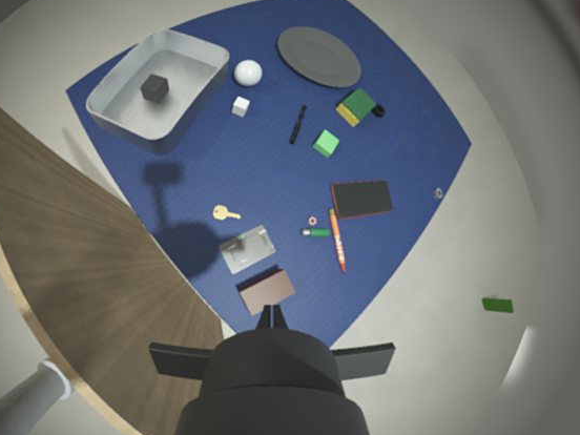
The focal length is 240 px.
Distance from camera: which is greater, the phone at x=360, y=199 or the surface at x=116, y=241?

the surface at x=116, y=241

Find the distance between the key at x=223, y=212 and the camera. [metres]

about 0.401 metres

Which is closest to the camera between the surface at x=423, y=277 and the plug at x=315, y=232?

the plug at x=315, y=232

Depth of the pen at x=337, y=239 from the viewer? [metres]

about 0.454 metres

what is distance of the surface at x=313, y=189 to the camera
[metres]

about 0.466 metres

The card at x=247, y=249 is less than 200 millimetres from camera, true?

no

